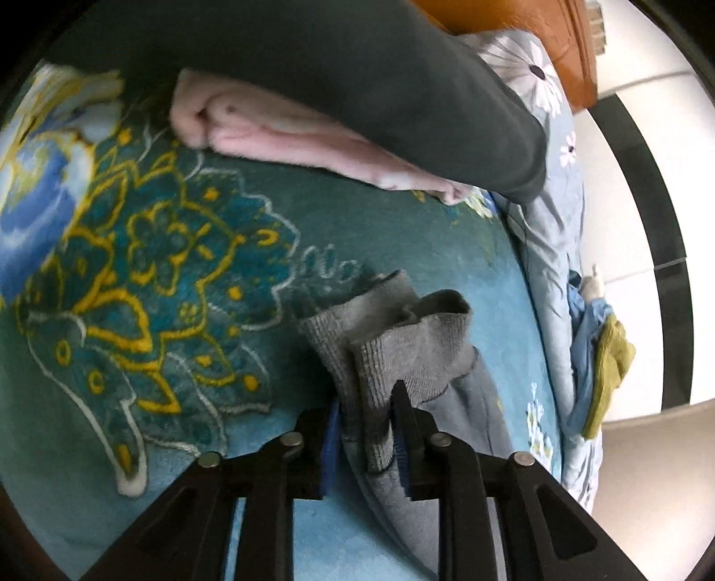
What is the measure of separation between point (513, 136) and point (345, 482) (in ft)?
0.813

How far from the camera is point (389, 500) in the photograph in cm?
11.6

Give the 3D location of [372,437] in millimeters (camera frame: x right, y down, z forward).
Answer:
(4, 55, 112)

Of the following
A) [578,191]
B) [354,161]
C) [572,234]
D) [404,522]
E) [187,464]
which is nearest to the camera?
[187,464]

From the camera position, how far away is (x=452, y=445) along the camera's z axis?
0.242 feet

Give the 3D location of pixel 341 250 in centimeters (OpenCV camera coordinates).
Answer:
(-1.3, -3.9, 16.6)

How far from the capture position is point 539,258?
37.1 cm

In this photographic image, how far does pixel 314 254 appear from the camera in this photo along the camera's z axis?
0.153 metres

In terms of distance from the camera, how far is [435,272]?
0.748ft

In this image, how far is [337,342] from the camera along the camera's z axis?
4.68 inches

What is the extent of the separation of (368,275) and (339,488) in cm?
12.9

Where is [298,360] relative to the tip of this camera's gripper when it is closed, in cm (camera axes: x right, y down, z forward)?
(-3.2, -1.1, 0.3)

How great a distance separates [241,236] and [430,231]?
0.170 meters

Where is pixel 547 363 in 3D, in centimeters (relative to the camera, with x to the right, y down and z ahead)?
(33.4, 9.1, 40.9)

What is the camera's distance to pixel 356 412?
0.115 metres

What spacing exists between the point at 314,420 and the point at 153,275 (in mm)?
93

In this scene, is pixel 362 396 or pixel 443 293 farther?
pixel 443 293

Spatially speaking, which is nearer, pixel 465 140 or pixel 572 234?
pixel 465 140

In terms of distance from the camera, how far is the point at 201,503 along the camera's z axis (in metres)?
0.047

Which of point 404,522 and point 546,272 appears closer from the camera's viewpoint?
point 404,522

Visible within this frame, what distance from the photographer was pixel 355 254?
173 mm

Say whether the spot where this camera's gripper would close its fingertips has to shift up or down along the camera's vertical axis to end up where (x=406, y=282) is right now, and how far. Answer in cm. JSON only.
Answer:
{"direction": "up", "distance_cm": 5.4}

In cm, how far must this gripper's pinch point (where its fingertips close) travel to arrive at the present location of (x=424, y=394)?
4.5

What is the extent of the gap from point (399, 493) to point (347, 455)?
3.6 centimetres

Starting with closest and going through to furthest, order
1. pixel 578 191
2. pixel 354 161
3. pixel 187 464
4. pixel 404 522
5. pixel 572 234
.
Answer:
1. pixel 187 464
2. pixel 404 522
3. pixel 354 161
4. pixel 572 234
5. pixel 578 191

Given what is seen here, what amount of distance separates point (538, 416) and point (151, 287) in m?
0.486

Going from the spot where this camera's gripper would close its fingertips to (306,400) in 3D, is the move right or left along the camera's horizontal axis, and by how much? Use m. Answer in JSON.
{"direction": "left", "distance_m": 0.028}
